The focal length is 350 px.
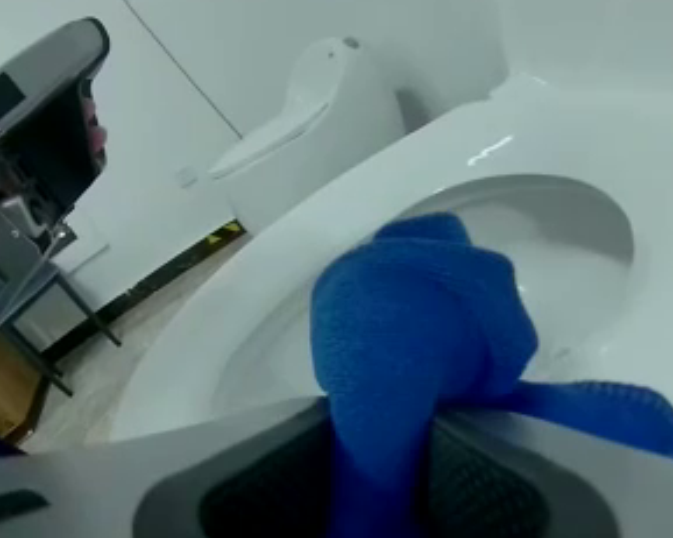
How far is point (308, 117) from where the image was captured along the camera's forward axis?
0.915 metres

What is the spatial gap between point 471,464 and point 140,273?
192.8cm

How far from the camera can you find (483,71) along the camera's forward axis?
0.806 meters

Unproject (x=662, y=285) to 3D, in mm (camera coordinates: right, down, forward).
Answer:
(159, 13, 131)

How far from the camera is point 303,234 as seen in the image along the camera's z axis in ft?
1.032

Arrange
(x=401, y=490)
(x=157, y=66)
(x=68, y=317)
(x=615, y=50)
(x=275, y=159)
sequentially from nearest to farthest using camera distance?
(x=401, y=490) < (x=615, y=50) < (x=275, y=159) < (x=157, y=66) < (x=68, y=317)

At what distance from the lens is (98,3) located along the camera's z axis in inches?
46.38

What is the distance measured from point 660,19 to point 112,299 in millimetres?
2123

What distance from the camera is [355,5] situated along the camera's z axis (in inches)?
43.46

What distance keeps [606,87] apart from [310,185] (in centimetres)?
79.6

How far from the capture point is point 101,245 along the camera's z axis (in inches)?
63.14

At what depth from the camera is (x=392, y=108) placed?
3.348 feet

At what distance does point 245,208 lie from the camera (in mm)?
1014

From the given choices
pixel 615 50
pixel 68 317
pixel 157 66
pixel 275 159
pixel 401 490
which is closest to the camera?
pixel 401 490

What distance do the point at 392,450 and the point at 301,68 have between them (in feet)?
4.134

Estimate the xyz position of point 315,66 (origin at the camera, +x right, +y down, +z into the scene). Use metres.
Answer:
(-0.081, -0.656, 1.031)

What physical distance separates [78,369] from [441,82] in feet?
6.231

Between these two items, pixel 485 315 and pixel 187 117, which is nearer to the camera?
pixel 485 315

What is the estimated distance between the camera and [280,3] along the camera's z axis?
1380mm

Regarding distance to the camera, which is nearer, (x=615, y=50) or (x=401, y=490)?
(x=401, y=490)

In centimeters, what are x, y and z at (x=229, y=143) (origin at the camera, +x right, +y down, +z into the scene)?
(-52.8, -59.6, 160.6)

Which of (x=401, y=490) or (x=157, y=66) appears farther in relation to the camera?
(x=157, y=66)

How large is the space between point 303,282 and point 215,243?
1.557 metres
